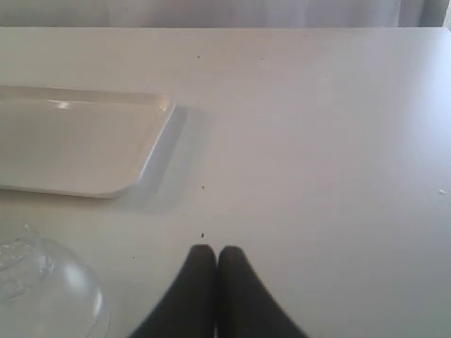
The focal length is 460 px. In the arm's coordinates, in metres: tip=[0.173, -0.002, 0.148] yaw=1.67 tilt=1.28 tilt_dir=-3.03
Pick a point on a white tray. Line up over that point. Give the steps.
White tray: at (35, 139)
Spot straight below the gripper: below the image
Error right in the image ≈ -0.178 m
Error up in the image ≈ 0.309 m
Image right, in the arm's axes = (cos(yaw), sin(yaw)) = (cos(1.67), sin(1.67)) = (-0.099, 0.995)
Image up, in the arm's axes = (-sin(yaw), cos(yaw)) = (-0.995, -0.099)
Move = error right * image right + error up * image up = -0.178 * (-0.099, 0.995) + 0.309 * (-0.995, -0.099) = (-0.290, -0.208) m
Target = tip + move = (0.173, -0.002) + (-0.290, -0.208) = (-0.117, -0.210) m
Distance to move = sqrt((-0.290)^2 + (-0.208)^2) = 0.357 m
Lined up before moving (within 0.02 m)? 0.357 >= 0.02, so no
